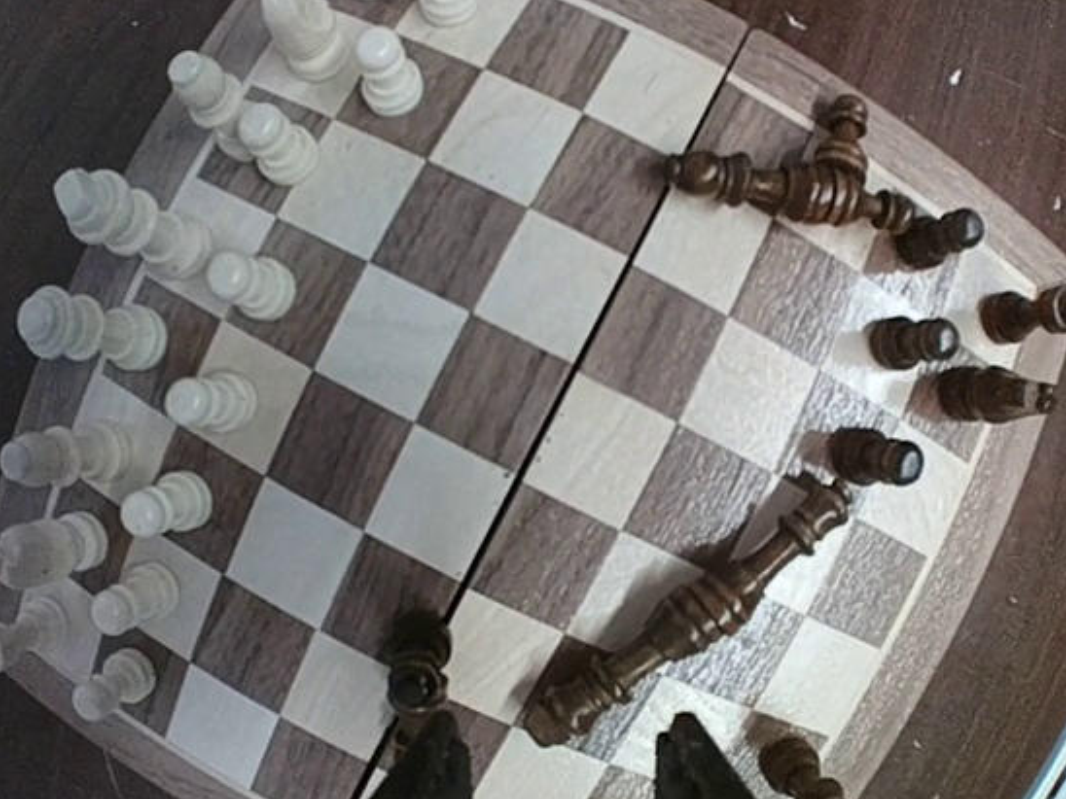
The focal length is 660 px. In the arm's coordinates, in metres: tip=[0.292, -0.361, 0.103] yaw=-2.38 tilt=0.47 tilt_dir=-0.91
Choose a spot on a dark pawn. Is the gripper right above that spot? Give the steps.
Dark pawn: at (864, 453)
Where the gripper would land: (551, 620)
Offset right in the picture ≈ 0.080 m
Offset up in the picture ≈ 0.042 m
Picture right, in the arm's axes = (cos(yaw), sin(yaw)) = (cos(-2.38), sin(-2.38)) = (-0.724, -0.690)
Picture up, in the arm's axes = (-sin(yaw), cos(yaw)) = (0.690, -0.724)
Move = offset right × picture right + offset up × picture up = 0.080 × (-0.724, -0.690) + 0.042 × (0.690, -0.724) = (-0.029, -0.086) m
Target = tip + move = (0.292, -0.361) + (-0.029, -0.086) = (0.263, -0.447) m
Length of the move = √((-0.029)² + (-0.086)²) = 0.091 m
Lined up (within 0.02 m)? 0.091 ≥ 0.02, so no
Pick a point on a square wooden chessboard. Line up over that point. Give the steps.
Square wooden chessboard: at (549, 380)
Where the gripper would land: (551, 620)
Offset right in the picture ≈ -0.001 m
Offset up in the picture ≈ 0.060 m
Picture right, in the arm's axes = (cos(yaw), sin(yaw)) = (cos(-2.38), sin(-2.38)) = (-0.724, -0.690)
Picture up, in the arm's axes = (-sin(yaw), cos(yaw)) = (0.690, -0.724)
Move = offset right × picture right + offset up × picture up = -0.001 × (-0.724, -0.690) + 0.060 × (0.690, -0.724) = (0.042, -0.043) m
Target = tip + move = (0.292, -0.361) + (0.042, -0.043) = (0.334, -0.404) m
Length of the move = √(0.042² + (-0.043)²) = 0.060 m
Lined up already (within 0.02 m)? 0.060 ≥ 0.02, so no
